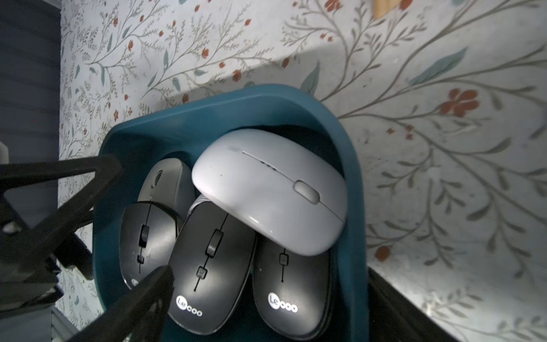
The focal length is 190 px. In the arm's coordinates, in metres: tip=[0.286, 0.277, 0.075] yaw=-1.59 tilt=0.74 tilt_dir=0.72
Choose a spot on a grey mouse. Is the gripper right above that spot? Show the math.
Grey mouse: pixel (213, 250)
Where the gripper would land: (284, 262)
Gap right in the image ~ -0.042 m
Gap up in the image ~ 0.003 m
Image right, in the arm's axes = (cos(yaw), sin(yaw)) = (cos(-1.59), sin(-1.59)) = (-0.019, -1.000)
Image up, in the arm's axes = (-sin(yaw), cos(yaw)) = (1.000, -0.019)
Move = gap right * image right + gap up * image up = -0.042 * (-0.019, -1.000) + 0.003 * (1.000, -0.019) = (0.004, 0.042) m
New position = tip + move = (0.286, 0.277) + (0.004, 0.042) = (0.290, 0.319) m
Length of the move = sqrt(0.004**2 + 0.042**2) = 0.042 m
Lined up (within 0.02 m)? 0.042 >= 0.02, so no
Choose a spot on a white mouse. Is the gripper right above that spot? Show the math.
White mouse: pixel (274, 185)
Where the gripper would land: (284, 262)
Gap right in the image ~ 0.001 m
Gap up in the image ~ 0.042 m
Image right, in the arm's axes = (cos(yaw), sin(yaw)) = (cos(-1.59), sin(-1.59)) = (-0.019, -1.000)
Image up, in the arm's axes = (-sin(yaw), cos(yaw)) = (1.000, -0.019)
Move = gap right * image right + gap up * image up = 0.001 * (-0.019, -1.000) + 0.042 * (1.000, -0.019) = (0.042, -0.002) m
New position = tip + move = (0.286, 0.277) + (0.042, -0.002) = (0.328, 0.275) m
Length of the move = sqrt(0.042**2 + (-0.002)**2) = 0.042 m
Lined up (within 0.02 m)? 0.042 >= 0.02, so no
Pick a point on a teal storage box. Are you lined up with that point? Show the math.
Teal storage box: pixel (175, 132)
Where the gripper would land: (284, 262)
Gap right in the image ~ -0.101 m
Gap up in the image ~ 0.082 m
Image right, in the arm's axes = (cos(yaw), sin(yaw)) = (cos(-1.59), sin(-1.59)) = (-0.019, -1.000)
Image up, in the arm's axes = (-sin(yaw), cos(yaw)) = (1.000, -0.019)
Move = gap right * image right + gap up * image up = -0.101 * (-0.019, -1.000) + 0.082 * (1.000, -0.019) = (0.084, 0.099) m
New position = tip + move = (0.286, 0.277) + (0.084, 0.099) = (0.370, 0.376) m
Length of the move = sqrt(0.084**2 + 0.099**2) = 0.130 m
Lined up (within 0.02 m)? 0.130 >= 0.02, so no
